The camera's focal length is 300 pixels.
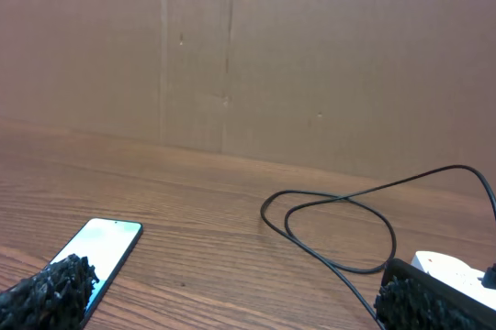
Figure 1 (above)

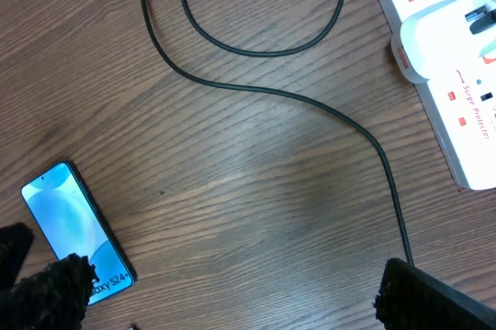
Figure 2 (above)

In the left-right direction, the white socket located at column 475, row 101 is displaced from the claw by 7 inches right.
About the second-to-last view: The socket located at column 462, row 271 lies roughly 12 inches from the fingertips.
